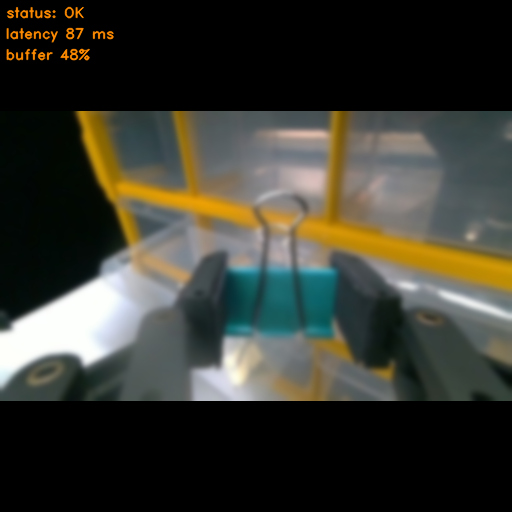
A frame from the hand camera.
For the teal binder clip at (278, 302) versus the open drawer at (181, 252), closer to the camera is the teal binder clip.
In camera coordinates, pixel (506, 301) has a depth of 4.7 inches.
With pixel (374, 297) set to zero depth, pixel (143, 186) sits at 8.1 inches.
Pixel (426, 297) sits 5.4 inches from the camera.
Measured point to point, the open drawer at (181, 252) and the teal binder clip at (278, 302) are 6.2 inches apart.
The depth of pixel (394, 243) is 5.6 inches.
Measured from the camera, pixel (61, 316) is 16.9 inches away.
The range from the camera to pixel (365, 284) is 3.0 inches.
